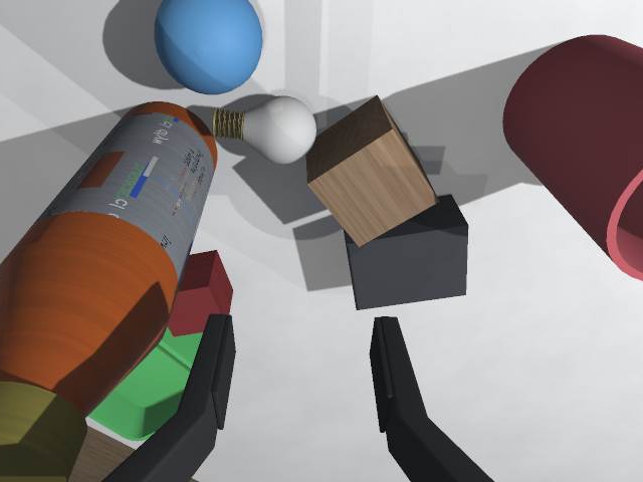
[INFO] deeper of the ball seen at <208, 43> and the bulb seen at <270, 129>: The bulb.
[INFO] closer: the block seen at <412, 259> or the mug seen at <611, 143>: The mug.
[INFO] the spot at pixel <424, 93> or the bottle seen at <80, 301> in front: The bottle seen at <80, 301>.
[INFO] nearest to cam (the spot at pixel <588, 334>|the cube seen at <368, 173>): The cube seen at <368, 173>.
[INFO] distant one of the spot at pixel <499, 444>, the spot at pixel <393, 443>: The spot at pixel <499, 444>.
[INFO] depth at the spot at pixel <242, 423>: 376 mm.
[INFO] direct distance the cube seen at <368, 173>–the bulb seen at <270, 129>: 47 mm.
